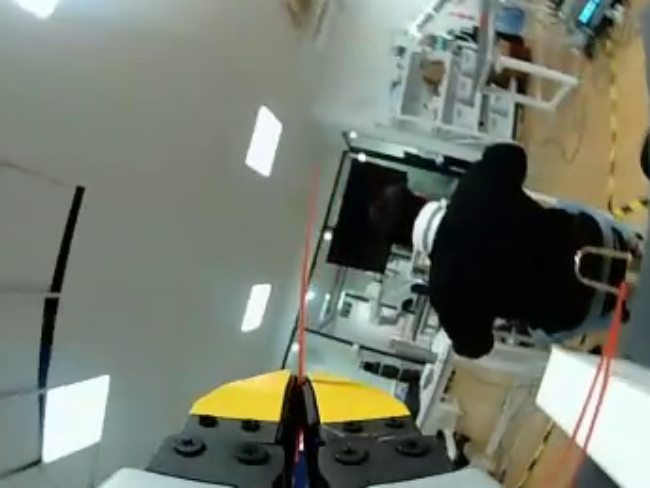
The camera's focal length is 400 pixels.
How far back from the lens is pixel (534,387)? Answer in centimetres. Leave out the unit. 209.3
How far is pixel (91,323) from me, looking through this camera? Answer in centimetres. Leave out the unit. 209.0
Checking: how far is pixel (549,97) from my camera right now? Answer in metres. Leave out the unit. 2.936
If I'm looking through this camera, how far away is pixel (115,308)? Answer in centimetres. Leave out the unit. 230.5
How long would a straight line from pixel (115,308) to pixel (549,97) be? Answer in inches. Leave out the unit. 149.6
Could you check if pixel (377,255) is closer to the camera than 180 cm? No.
